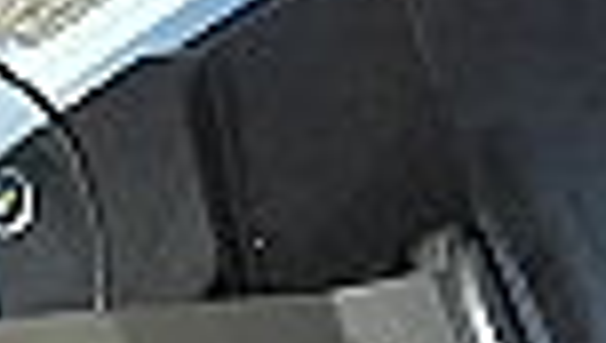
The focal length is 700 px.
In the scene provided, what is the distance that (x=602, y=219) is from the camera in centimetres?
36.9

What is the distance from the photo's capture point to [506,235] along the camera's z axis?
1.291 feet

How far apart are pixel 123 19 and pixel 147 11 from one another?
0.032 meters

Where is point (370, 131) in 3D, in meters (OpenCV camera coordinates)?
(0.050, -0.028, 0.498)

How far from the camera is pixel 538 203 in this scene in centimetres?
39.0

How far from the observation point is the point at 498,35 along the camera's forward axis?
0.432 m

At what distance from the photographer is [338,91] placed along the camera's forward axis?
1.724 feet

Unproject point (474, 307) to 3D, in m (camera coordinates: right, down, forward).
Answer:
(0.080, 0.063, 0.312)

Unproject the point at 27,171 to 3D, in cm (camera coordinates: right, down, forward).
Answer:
(-21.9, 0.3, 61.6)

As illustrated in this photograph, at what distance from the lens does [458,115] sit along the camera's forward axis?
0.431m

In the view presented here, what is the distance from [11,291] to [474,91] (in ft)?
1.335

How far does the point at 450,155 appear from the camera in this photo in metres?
0.456

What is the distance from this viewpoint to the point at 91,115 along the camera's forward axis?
0.602 m

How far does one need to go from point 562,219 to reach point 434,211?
92 mm

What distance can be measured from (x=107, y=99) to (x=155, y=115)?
0.175 ft

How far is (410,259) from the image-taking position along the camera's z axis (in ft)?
1.125

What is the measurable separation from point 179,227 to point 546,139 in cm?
27.2
